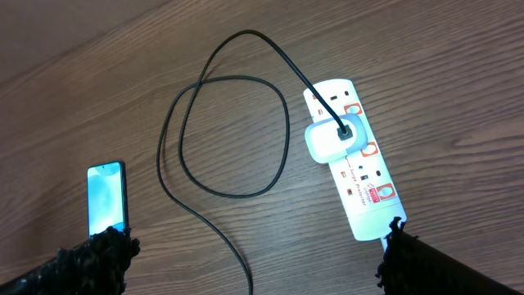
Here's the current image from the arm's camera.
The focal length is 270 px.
Q1. Identify whether the phone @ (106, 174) is left or right of the gripper in the image.
A. left
B. right
A1. A.

Q2. How much do the fingers need to go left or right to get in line with the white elongated power strip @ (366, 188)?
A. right: 128 millimeters
B. left: 128 millimeters
A2. A.

Q3. what's the forward distance to the phone from the fingertips along the approach axis
A. 315 millimeters
B. 507 millimeters
C. 196 millimeters
A3. A.

